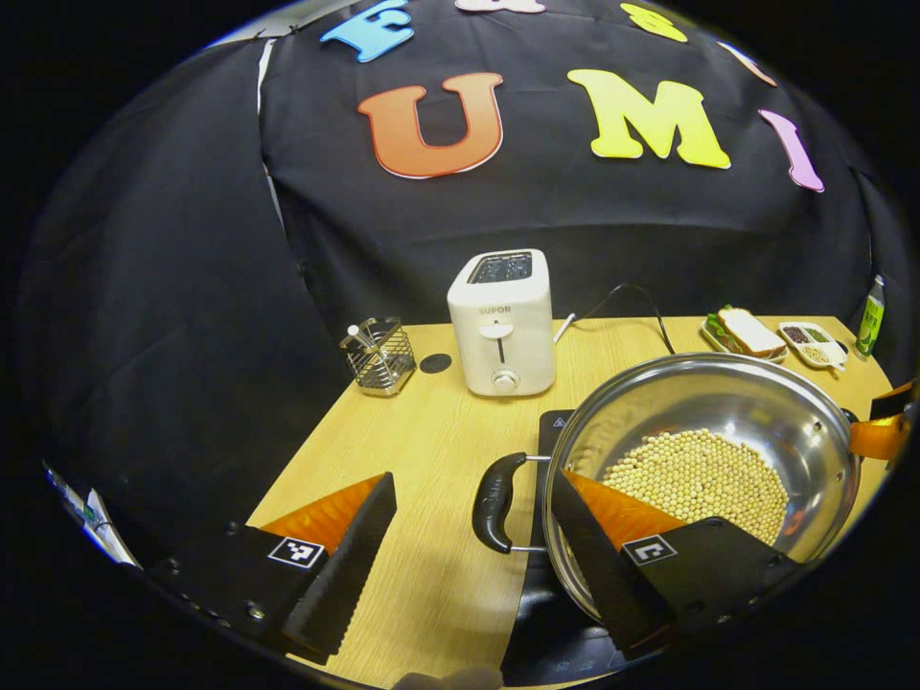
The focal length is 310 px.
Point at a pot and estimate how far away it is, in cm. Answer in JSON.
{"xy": [730, 394], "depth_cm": 19.9}
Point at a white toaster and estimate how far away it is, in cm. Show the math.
Location: (500, 288)
Edge pixels: (454, 327), (551, 320)
Span in pixels = √((551 − 454)² + (327 − 320)²) = 97 px
Real span ≈ 10.6 cm
Distance from the camera = focal length × real span / span in pixels = 310 × 10.6 / 97 = 33.9 cm
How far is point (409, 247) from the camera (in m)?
0.570
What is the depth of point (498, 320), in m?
0.318
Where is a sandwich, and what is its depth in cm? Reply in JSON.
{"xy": [734, 327], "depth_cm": 36.6}
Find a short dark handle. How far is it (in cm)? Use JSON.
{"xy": [492, 506], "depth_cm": 13.5}
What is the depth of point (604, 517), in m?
0.093
